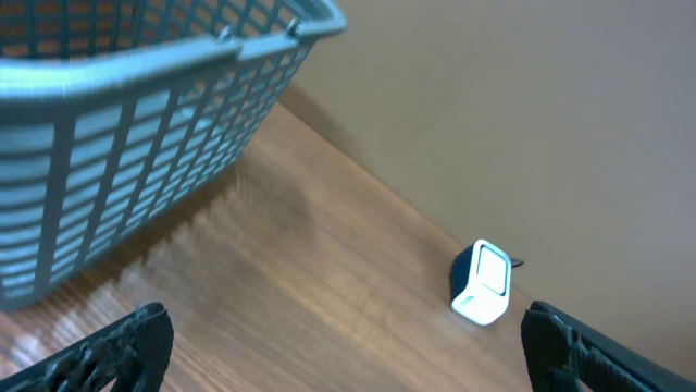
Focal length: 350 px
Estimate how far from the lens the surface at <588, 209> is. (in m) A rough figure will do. About 0.66 m
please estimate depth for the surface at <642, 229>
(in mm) About 642 mm
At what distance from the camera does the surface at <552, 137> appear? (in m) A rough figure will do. About 0.62 m
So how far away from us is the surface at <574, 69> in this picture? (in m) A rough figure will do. About 0.56 m
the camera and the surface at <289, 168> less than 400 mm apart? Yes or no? No
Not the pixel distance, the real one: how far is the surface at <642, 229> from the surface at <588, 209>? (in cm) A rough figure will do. About 10 cm
